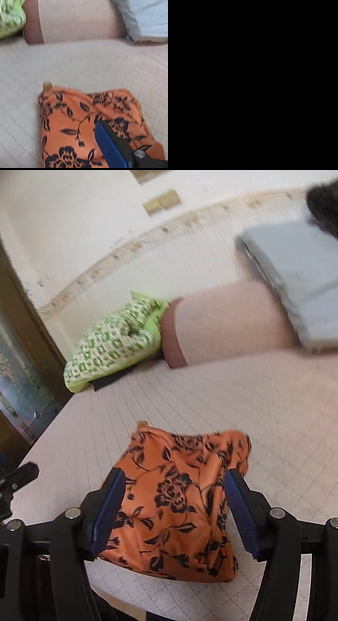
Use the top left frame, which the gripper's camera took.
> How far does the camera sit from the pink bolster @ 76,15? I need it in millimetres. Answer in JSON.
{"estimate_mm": 540}
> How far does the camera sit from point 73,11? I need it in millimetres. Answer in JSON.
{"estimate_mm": 539}
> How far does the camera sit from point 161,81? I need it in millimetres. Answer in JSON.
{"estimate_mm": 476}
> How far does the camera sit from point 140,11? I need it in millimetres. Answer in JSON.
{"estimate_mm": 446}
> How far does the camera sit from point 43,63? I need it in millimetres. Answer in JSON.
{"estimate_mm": 567}
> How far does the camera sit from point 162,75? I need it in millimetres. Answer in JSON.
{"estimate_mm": 499}
